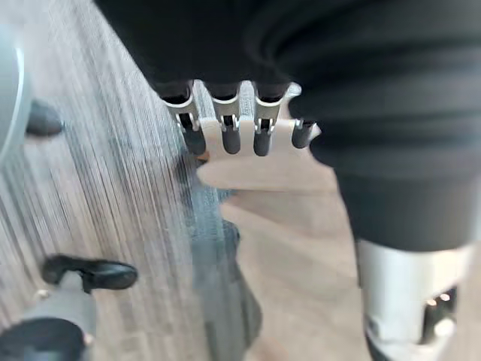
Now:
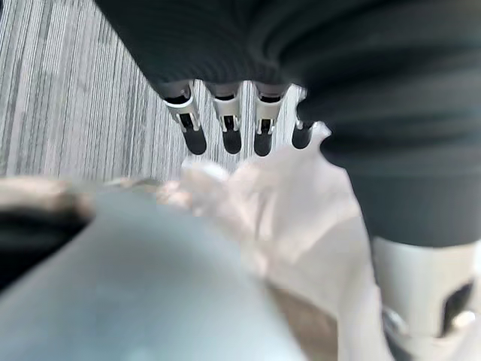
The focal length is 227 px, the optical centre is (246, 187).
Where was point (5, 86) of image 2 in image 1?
out of view
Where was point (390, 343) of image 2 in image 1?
on the gripper
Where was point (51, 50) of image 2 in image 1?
out of view
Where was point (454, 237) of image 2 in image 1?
on the gripper
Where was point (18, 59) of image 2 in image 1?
out of view
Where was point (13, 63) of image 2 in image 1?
out of view
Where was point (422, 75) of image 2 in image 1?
on the gripper
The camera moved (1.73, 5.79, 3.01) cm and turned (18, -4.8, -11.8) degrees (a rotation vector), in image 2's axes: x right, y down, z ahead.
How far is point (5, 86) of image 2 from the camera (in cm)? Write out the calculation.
In image 1: out of view, so can't triangulate
Depth ≈ 45.4 cm
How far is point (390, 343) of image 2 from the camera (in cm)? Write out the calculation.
In image 1: it moves with the camera, so can't triangulate
Depth ≈ 8.5 cm
